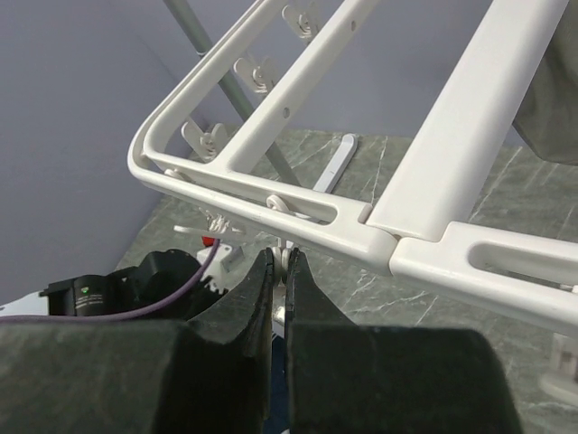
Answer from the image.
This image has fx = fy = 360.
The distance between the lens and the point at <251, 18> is 0.259 meters.
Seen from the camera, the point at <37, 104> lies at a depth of 0.695 meters.
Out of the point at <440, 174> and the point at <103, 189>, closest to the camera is the point at <440, 174>.
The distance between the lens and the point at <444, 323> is 0.513 meters.
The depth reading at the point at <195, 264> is 0.447 meters.
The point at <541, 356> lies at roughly 0.448 meters from the camera.
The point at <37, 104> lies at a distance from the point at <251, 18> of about 0.652 meters.
